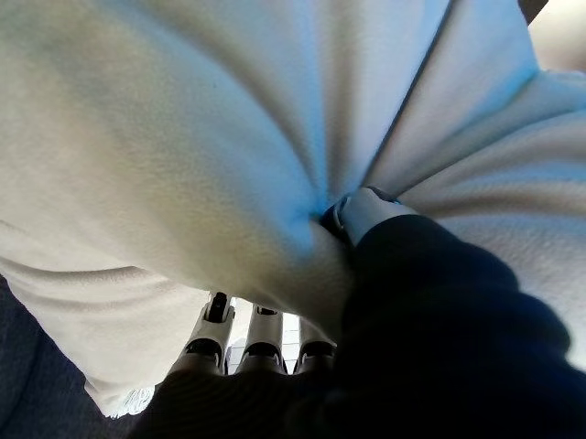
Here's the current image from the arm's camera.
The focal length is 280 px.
Please tell me the depth of the point at <194, 171> as seen from the camera. Reply in plain English.
The range from the camera to the point at <194, 171> is 8.2 centimetres.

Find the distance between the point at <148, 157> and the camera. Reply in plain English.
Relative to the camera, the point at <148, 157> sits at a depth of 8.3 centimetres.

Any idea how far the point at <148, 157> is from the point at <133, 112>? Reply in plain English.
A straight line from the point at <148, 157> to the point at <133, 112> would be 1.3 centimetres long.

For this image, determine the depth of the point at <133, 112>. Reply in plain English.
The camera is separated from the point at <133, 112> by 8.2 centimetres.

Compute the depth of the point at <133, 130> in camera coordinates. Reply in plain English.
By my estimate, the point at <133, 130> is 8.2 centimetres from the camera.

Now find how far the point at <133, 130> is from the point at <194, 171>. Reply in plain English.
Between the point at <194, 171> and the point at <133, 130>, the distance is 2.1 centimetres.

